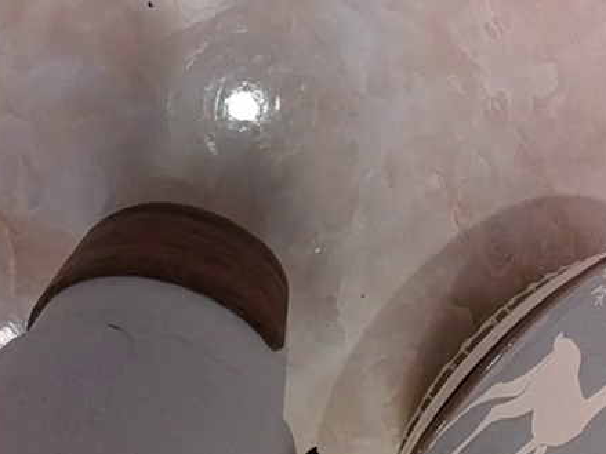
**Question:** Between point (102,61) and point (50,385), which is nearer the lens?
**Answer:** point (50,385)

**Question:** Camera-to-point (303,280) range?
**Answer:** 17.2cm

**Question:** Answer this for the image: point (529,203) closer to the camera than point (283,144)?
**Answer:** no

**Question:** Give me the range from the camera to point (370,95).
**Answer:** 15.9cm

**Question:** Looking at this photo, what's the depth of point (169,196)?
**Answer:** 15.2cm

